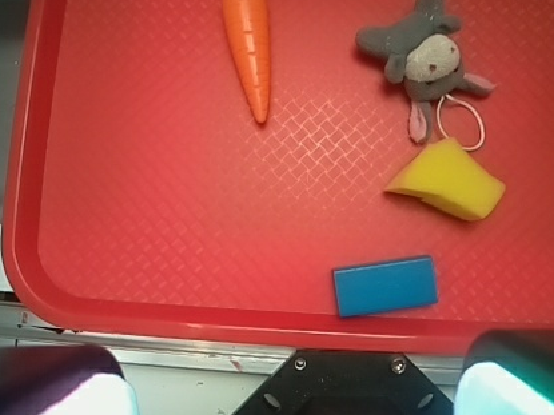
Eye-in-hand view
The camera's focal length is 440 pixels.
### depth of the surface at (331,216)
In cm, please. Digits only.
28.5

### Judging by depth only, is the surface at (469,190) nearer to the viewer than the surface at (215,59)? Yes or no?
Yes.

### the camera and the surface at (318,235) less than 10 cm apart? Yes or no?
No.

### Could you estimate how far the surface at (293,347) is from the camera, in cm? Digits only.
27.2

### what is distance of the surface at (434,88) to the camera
In cm, please. Digits only.
26.8

### What's the straight distance from the surface at (318,235) over to the surface at (293,347), in cm? Digits only.
7.2

### what depth is the surface at (168,330) at
In cm, please. Digits only.
27.4

